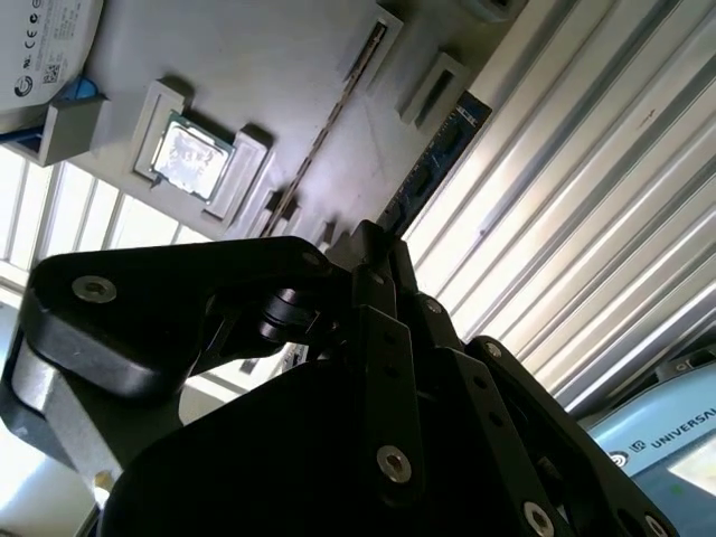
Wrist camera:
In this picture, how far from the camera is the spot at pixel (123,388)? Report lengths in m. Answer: 0.068
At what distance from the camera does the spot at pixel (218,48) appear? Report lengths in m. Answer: 0.218
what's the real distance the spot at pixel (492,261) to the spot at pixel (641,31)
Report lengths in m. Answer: 0.136
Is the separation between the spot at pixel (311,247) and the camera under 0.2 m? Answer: yes
